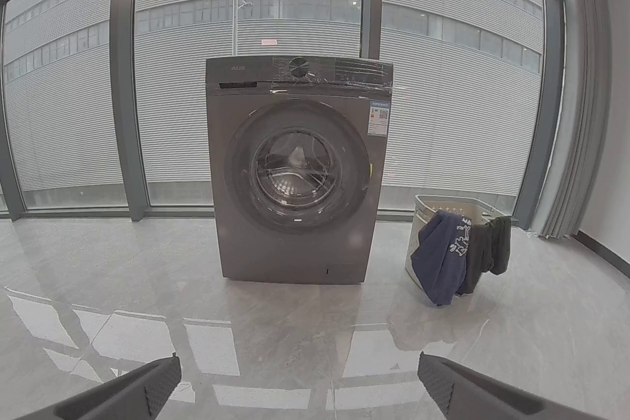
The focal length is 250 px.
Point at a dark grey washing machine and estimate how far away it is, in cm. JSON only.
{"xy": [296, 128], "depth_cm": 76.6}
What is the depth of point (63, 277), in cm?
96.3
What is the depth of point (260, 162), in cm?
82.2
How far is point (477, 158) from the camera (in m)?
1.562
